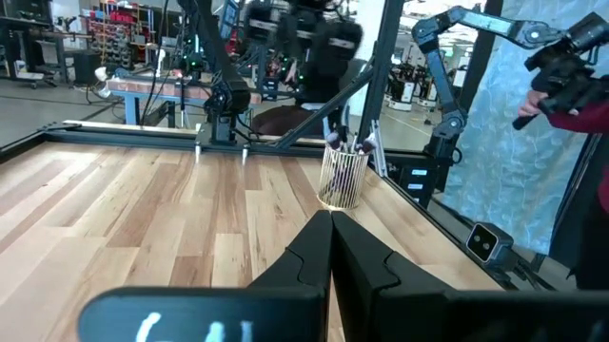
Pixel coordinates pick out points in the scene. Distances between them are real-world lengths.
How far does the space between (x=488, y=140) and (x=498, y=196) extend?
1.456ft

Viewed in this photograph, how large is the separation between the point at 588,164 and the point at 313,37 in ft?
7.149

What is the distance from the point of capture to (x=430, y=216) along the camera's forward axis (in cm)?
54.9

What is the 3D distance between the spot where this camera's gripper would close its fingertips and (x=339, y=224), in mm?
18

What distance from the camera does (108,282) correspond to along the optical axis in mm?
312

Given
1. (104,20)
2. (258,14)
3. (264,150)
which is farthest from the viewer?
(104,20)

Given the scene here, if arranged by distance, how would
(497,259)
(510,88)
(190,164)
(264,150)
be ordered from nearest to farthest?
(497,259), (190,164), (264,150), (510,88)

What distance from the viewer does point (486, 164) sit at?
239.6 centimetres

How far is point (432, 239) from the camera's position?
483mm

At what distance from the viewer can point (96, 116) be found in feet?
9.981

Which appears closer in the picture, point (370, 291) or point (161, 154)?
point (370, 291)

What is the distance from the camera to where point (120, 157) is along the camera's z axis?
0.617 metres

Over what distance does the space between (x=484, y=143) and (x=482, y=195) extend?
40.8 centimetres

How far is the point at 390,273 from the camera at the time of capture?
0.064m

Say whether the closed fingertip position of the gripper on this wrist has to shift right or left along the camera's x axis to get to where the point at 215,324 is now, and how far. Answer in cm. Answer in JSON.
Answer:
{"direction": "left", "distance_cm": 2.1}

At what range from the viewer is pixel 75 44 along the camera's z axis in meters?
3.504

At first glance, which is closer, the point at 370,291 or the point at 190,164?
the point at 370,291

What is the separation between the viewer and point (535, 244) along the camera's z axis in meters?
2.129

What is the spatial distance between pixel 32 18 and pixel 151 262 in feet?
15.020

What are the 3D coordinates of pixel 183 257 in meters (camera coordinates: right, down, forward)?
(-0.147, 0.098, 0.364)

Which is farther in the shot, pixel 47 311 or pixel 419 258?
pixel 419 258

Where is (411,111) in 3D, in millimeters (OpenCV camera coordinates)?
(1187, -724, 3489)

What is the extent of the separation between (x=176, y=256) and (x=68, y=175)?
0.307m

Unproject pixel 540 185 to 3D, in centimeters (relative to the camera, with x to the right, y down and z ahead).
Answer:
(158.1, 7.0, 206.0)

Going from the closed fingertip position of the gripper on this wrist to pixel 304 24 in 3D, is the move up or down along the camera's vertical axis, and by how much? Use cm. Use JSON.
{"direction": "up", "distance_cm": 25.8}

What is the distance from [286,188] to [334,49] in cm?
26.2

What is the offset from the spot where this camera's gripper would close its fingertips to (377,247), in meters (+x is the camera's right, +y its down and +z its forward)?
(0.007, -0.001, -0.033)
